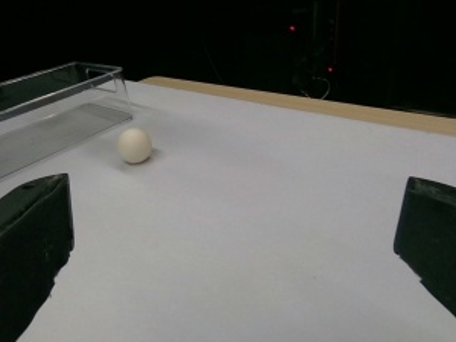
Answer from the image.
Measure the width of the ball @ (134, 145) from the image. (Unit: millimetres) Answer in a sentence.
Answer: Measured across, the ball @ (134, 145) comes to 37 mm.
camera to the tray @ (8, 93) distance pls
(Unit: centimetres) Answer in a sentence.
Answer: In this image, the depth of the tray @ (8, 93) is roughly 51.3 cm.
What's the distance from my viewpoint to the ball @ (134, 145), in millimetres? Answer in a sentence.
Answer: The ball @ (134, 145) has a depth from the camera of 365 mm.
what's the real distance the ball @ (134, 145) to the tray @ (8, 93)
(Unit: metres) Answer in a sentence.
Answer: From the ball @ (134, 145) to the tray @ (8, 93) it is 0.284 m.
